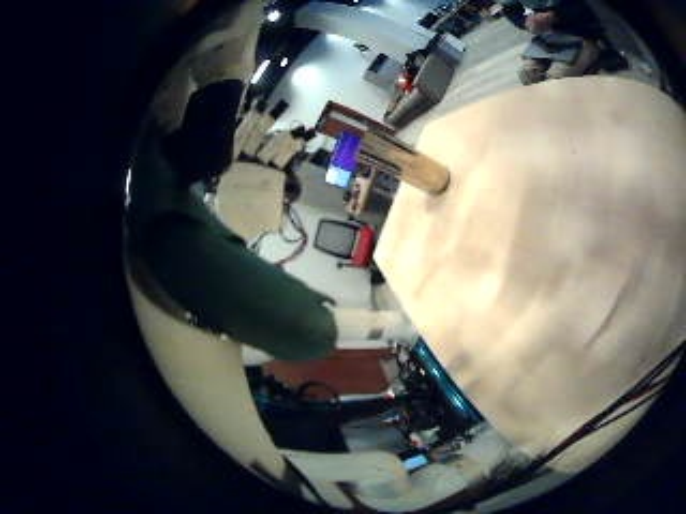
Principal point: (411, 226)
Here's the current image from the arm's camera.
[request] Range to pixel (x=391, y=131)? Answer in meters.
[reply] around 3.599 meters
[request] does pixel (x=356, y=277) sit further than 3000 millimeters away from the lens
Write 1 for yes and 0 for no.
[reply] 0
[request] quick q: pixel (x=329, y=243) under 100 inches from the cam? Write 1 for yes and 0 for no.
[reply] 1
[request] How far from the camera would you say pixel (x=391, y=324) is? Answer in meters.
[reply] around 0.448 meters
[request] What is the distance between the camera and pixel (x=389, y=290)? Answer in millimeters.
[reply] around 2023 millimeters
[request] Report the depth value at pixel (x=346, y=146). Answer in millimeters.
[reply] around 1650 millimeters
